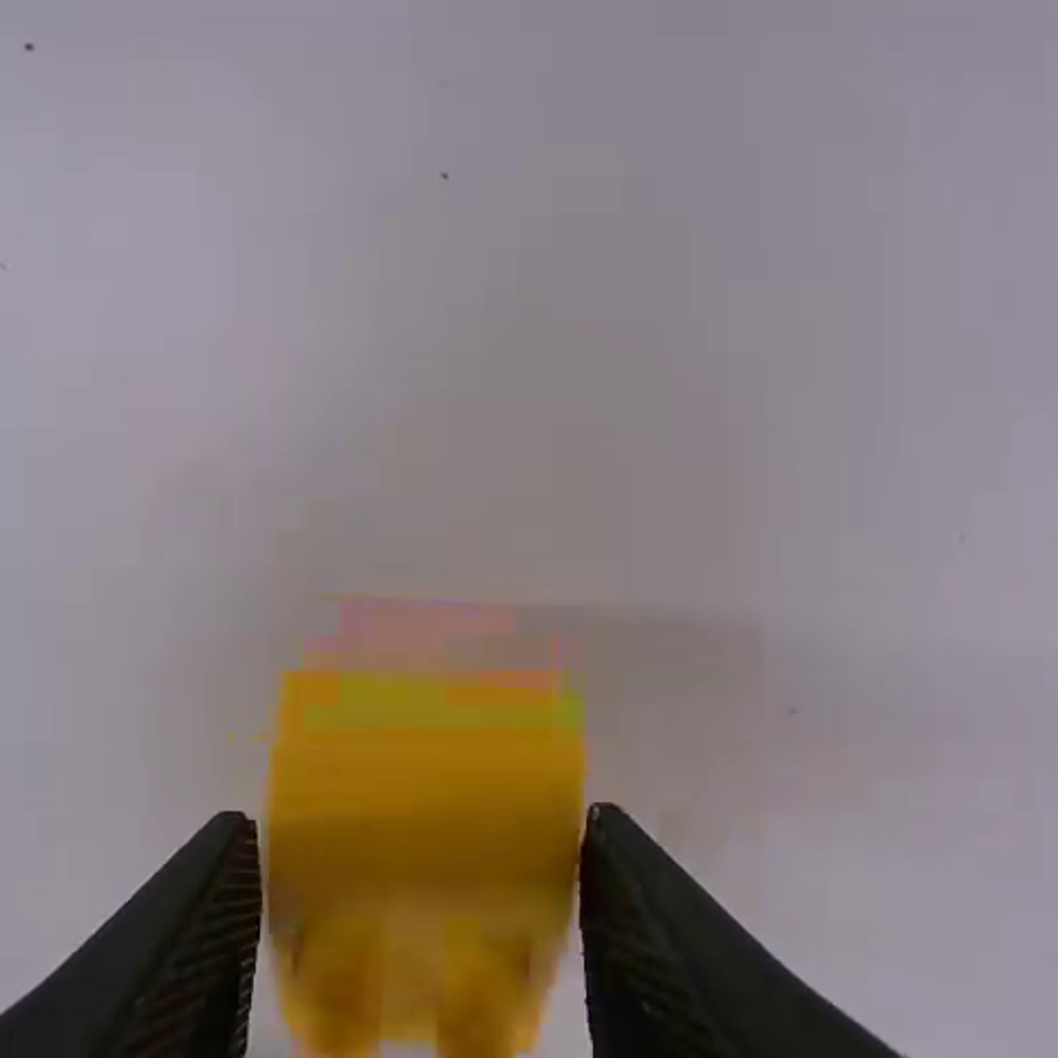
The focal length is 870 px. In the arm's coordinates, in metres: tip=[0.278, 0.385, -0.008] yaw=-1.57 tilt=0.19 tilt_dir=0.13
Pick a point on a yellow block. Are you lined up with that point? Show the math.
Yellow block: pixel (428, 783)
Spot straight below the gripper: (419, 856)
Error right in the image ≈ 0.001 m
Error up in the image ≈ 0.010 m
Image right, in the arm's axes = (cos(yaw), sin(yaw)) = (cos(-1.57), sin(-1.57)) = (0.001, -1.000)
Image up, in the arm's axes = (-sin(yaw), cos(yaw)) = (1.000, 0.001)
Move = error right * image right + error up * image up = 0.001 * (0.001, -1.000) + 0.010 * (1.000, 0.001) = (0.010, -0.001) m
New position = tip + move = (0.278, 0.385) + (0.010, -0.001) = (0.288, 0.384) m
Length of the move = sqrt(0.010^2 + (-0.001)^2) = 0.010 m
Lined up (within 0.02 m)? 0.010 < 0.02, so yes
